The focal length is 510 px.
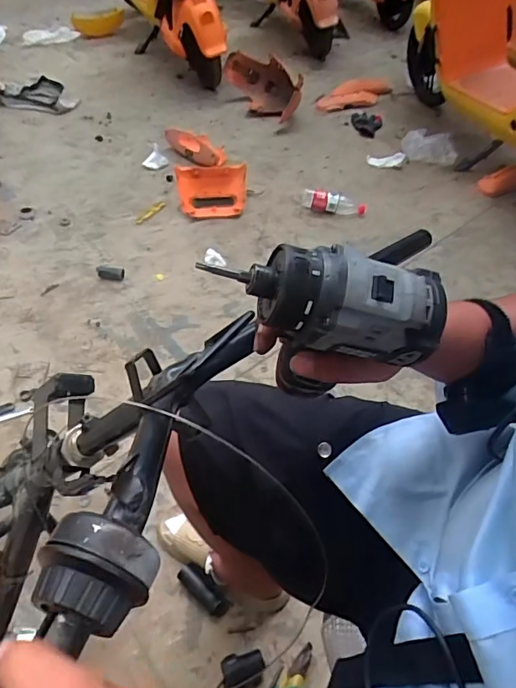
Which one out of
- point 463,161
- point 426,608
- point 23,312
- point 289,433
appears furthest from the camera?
point 463,161

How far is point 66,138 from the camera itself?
2074 mm

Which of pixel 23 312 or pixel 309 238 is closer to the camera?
pixel 23 312

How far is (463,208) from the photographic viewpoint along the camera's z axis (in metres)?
1.82

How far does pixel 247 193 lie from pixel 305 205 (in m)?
0.21

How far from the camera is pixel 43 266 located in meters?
1.51

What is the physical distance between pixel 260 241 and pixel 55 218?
69.8cm

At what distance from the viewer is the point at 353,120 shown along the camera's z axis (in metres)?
2.26

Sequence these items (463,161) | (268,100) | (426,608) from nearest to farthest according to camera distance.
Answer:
(426,608)
(463,161)
(268,100)

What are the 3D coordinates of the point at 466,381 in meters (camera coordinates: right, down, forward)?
(0.179, 0.032, 0.437)

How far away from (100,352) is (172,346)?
7.20 inches

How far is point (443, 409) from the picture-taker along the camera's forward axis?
42.9cm

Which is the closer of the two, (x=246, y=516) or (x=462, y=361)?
(x=462, y=361)

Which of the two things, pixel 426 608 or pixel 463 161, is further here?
pixel 463 161

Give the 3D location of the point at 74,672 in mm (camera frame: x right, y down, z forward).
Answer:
(-68, 121, 186)

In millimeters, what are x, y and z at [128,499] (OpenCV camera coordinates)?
(-66, 80, 259)

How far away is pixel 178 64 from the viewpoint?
2.51m

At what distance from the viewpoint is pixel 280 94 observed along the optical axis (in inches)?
93.37

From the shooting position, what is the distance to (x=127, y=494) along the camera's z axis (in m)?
0.26

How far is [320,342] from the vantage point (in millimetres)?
284

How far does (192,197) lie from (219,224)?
0.14m

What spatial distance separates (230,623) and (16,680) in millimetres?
820

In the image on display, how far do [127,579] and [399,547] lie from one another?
330 millimetres
